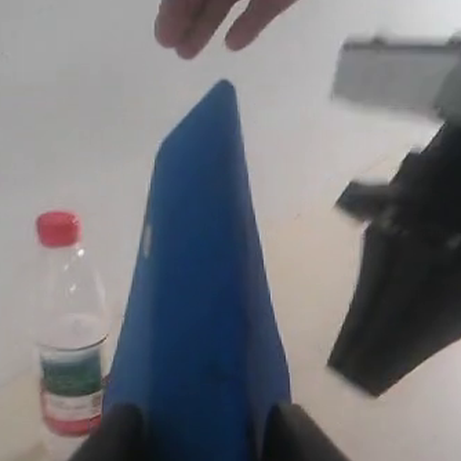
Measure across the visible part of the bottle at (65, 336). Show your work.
Physical span ≈ 5.5 cm
Opposite edges: (35, 336), (106, 336)
Span in pixels = 106 - 35 = 71 px
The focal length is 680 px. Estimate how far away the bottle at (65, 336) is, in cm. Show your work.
Depth = focal length * physical span / span in pixels = 680 * 5.5 / 71 = 52.7 cm
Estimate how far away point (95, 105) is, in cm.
65.2
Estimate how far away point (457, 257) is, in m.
0.298
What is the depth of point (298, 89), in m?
0.976
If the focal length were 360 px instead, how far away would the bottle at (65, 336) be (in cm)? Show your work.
Depth = focal length * physical span / span in pixels = 360 * 5.5 / 71 = 27.9 cm
